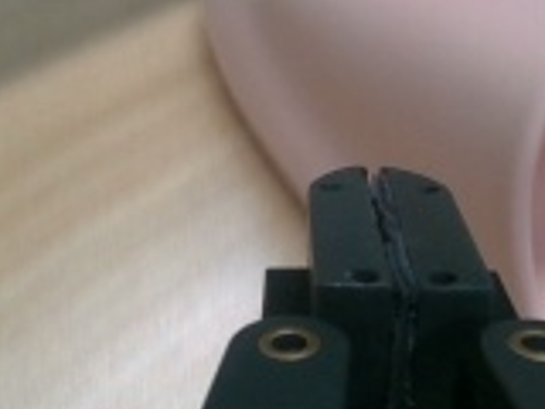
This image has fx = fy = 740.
nearest to cam (point (209, 380)|point (257, 195)):
point (209, 380)
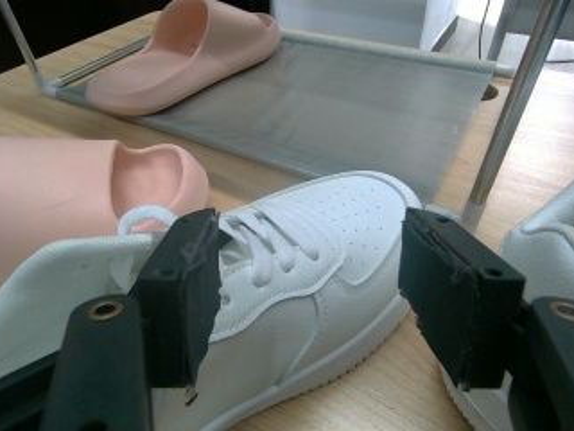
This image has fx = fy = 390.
nearest to cam (point (228, 378)|point (309, 69)):
point (228, 378)
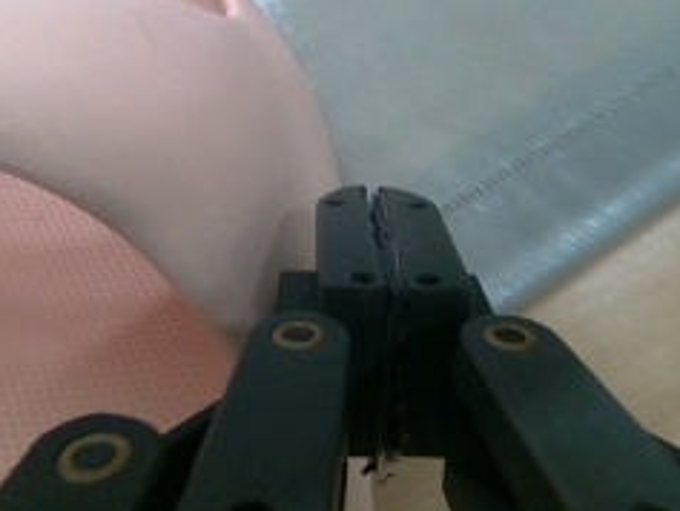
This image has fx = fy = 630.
nearest to cam (point (248, 262)|point (426, 15)):
point (248, 262)
